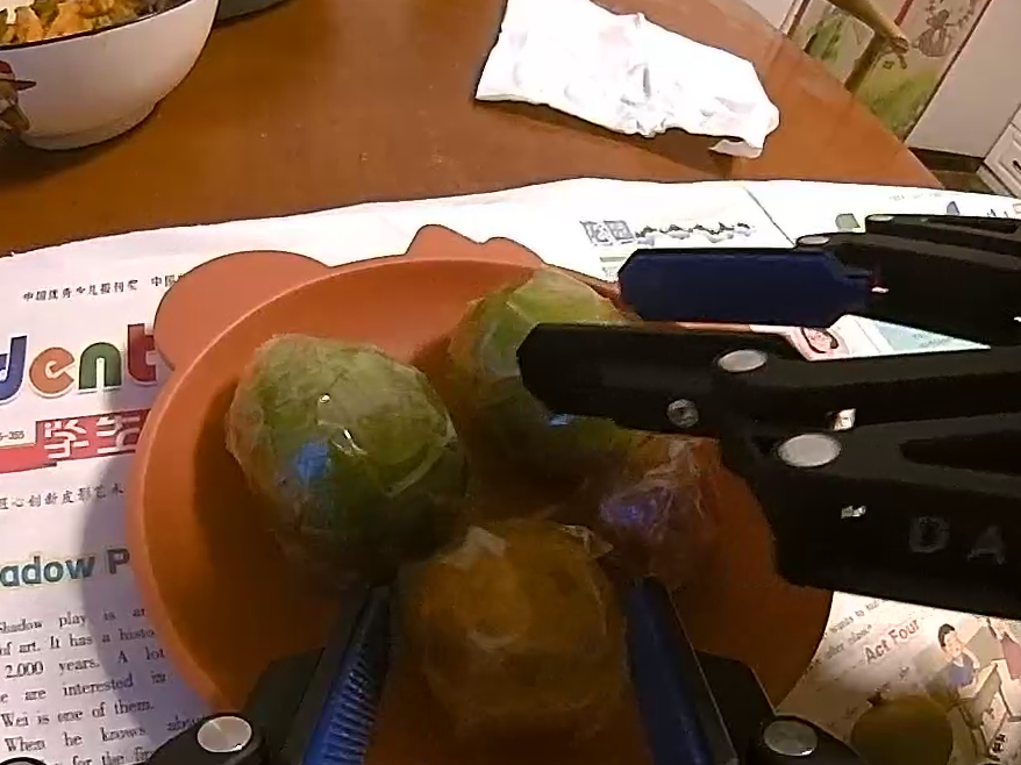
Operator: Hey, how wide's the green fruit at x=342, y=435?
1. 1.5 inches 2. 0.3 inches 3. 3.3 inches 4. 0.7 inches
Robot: 1. 1.5 inches
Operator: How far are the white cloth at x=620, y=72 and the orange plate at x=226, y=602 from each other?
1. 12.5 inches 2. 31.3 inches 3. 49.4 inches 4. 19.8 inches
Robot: 1. 12.5 inches
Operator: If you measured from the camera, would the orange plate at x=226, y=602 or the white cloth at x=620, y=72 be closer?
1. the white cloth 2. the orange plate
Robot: 2. the orange plate
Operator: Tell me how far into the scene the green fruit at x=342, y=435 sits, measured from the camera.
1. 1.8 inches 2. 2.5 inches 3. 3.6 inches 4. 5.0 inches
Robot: 4. 5.0 inches
